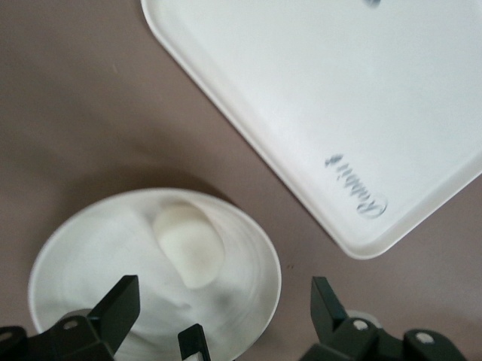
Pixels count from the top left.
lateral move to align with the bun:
Left 3 cm
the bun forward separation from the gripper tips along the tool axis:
7 cm
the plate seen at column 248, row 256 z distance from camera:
26 cm
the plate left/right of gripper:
Right
